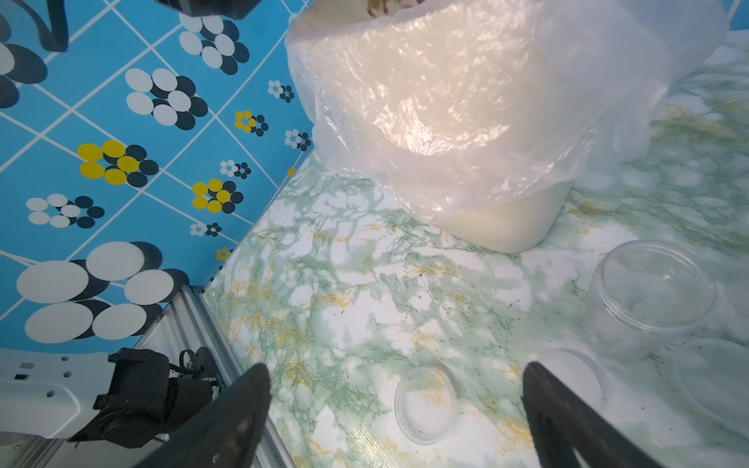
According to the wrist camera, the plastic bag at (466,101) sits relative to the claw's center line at 3.3 inches up.
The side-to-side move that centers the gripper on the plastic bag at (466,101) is 1.4 inches to the right.
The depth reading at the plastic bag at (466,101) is 4.9 inches.
